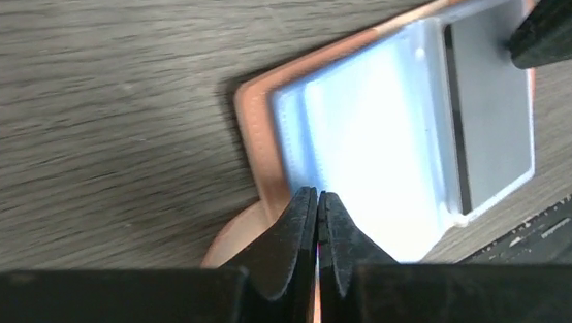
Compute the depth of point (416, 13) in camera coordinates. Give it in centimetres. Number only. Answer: 16.4
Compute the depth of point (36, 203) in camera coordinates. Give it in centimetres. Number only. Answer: 11.6
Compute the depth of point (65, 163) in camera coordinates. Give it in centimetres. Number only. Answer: 11.7
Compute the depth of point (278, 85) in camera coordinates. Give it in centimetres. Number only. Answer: 13.8
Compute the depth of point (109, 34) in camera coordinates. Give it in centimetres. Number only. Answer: 11.3
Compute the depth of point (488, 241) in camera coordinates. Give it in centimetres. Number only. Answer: 24.8
